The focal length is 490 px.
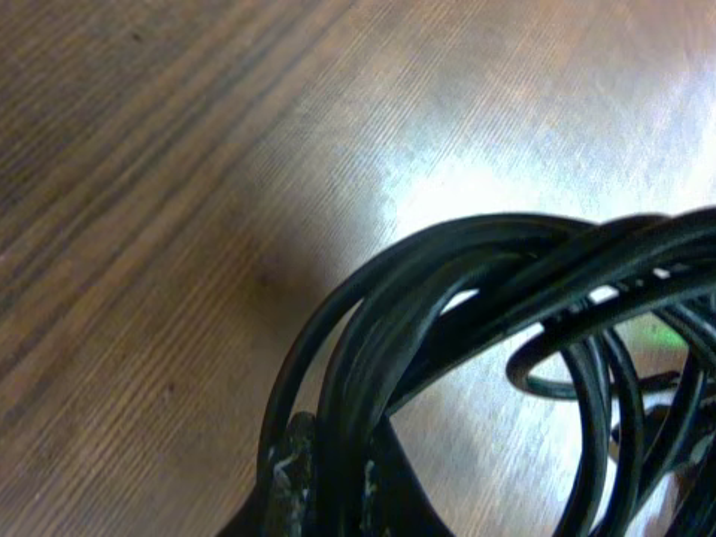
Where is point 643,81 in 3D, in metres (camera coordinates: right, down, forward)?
(0.172, -0.113, 0.292)

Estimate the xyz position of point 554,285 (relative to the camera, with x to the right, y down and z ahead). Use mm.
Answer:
(40, 3, 98)

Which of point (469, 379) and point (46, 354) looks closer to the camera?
point (46, 354)

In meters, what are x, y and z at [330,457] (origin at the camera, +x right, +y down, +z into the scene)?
(-0.005, 0.034, 0.086)

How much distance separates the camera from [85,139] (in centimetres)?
13.9

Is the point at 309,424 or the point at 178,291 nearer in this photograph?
the point at 309,424

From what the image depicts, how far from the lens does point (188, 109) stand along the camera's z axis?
0.154 m

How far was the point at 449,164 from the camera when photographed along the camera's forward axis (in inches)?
8.22

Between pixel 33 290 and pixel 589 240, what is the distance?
0.140m

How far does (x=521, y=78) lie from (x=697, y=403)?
169 mm

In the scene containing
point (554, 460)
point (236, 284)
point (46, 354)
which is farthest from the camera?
point (554, 460)

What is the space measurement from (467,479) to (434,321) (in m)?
0.135

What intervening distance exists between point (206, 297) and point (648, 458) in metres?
0.136

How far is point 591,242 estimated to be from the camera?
0.325ft

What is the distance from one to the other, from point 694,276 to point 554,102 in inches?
6.87

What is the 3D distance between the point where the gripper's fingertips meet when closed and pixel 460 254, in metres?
0.044

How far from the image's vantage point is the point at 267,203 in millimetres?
166

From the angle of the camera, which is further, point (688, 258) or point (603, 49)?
point (603, 49)

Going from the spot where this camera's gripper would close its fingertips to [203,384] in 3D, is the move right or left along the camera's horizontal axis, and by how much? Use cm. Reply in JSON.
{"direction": "left", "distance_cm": 4.6}

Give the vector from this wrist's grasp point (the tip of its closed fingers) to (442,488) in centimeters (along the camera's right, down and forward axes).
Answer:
(3.7, 5.6, 10.2)

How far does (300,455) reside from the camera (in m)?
0.075

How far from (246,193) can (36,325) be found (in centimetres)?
7.3

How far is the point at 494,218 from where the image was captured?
104 millimetres

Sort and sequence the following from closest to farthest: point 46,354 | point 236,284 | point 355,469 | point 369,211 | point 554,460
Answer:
point 355,469 → point 46,354 → point 236,284 → point 369,211 → point 554,460

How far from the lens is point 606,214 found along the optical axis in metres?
0.265

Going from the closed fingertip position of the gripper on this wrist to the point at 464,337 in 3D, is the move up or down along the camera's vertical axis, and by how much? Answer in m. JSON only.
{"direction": "up", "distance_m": 0.020}

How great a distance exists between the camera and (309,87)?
17.6 centimetres
